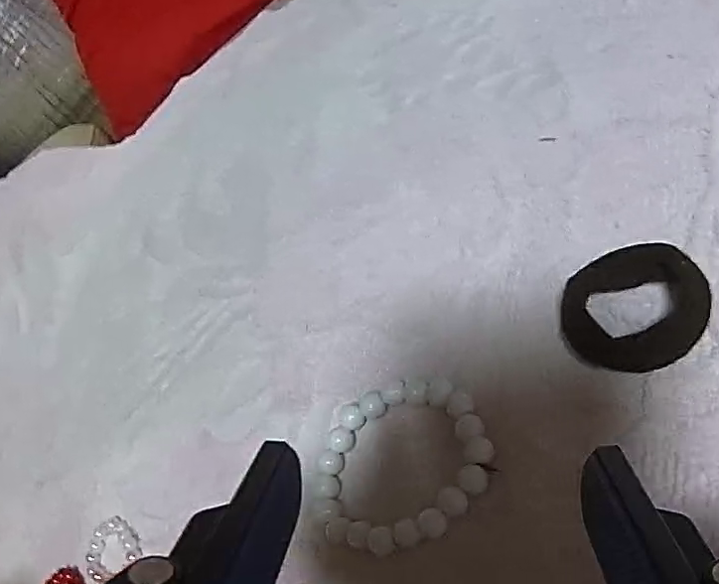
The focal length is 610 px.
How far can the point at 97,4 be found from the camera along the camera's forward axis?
0.722 metres

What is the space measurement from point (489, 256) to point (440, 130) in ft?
0.274

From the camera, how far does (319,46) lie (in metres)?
0.415

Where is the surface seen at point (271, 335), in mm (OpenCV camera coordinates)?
(-40, 20, 277)

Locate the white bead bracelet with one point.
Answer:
[410,464]

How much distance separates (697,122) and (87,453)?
1.194ft

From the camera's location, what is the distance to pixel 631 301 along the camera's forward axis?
0.593 feet

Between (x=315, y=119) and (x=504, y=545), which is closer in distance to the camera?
(x=504, y=545)

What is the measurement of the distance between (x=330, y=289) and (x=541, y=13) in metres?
0.176

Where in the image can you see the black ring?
(636,307)

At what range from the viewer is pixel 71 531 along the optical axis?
0.316 meters

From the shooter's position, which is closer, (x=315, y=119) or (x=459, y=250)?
(x=459, y=250)

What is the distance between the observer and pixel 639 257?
18.2cm

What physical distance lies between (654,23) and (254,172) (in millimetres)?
243

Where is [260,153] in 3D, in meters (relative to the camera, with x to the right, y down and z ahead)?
(-0.064, -0.087, 0.378)

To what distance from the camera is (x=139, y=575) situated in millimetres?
77

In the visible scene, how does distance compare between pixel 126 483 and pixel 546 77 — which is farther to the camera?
pixel 126 483

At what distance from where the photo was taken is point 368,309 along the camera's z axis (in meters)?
0.249

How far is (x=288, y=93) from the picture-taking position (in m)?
0.400
